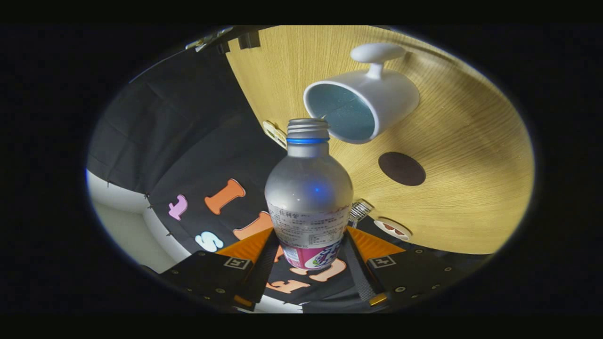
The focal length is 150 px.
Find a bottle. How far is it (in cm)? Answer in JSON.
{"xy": [309, 197], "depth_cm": 8.8}
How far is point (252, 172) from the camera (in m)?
0.747
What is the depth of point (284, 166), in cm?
9.8
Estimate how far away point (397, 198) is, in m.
0.275
